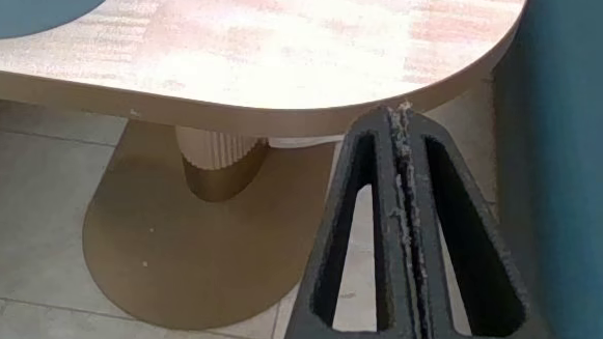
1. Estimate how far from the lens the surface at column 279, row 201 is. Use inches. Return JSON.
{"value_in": 46}
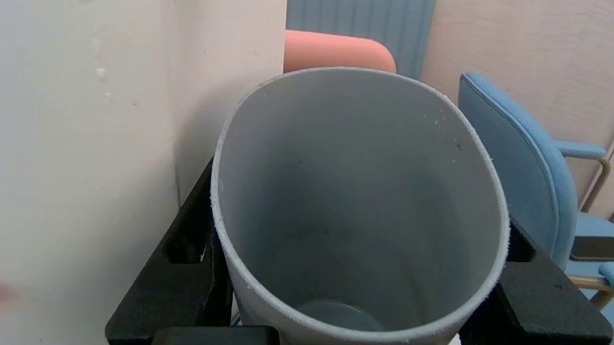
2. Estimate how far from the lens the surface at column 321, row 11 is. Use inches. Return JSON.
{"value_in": 56}
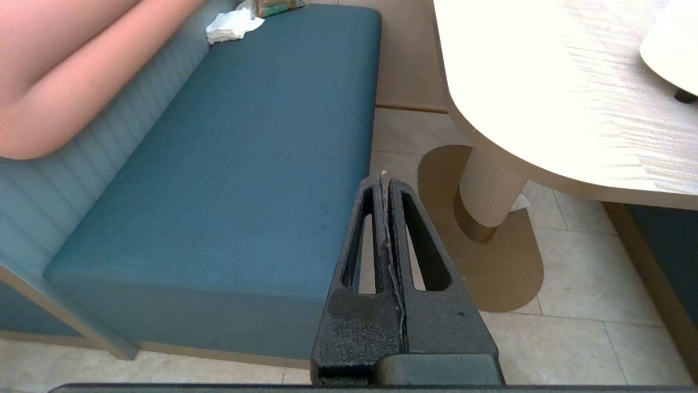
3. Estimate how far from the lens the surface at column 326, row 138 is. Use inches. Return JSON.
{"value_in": 31}
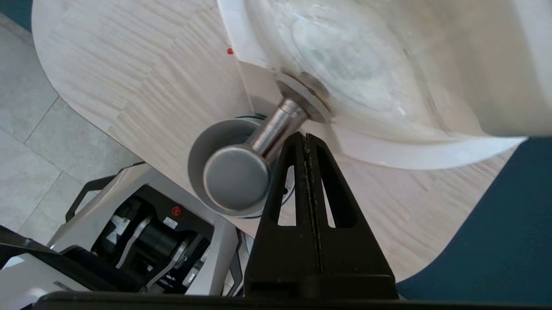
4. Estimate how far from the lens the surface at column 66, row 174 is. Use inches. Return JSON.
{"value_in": 46}
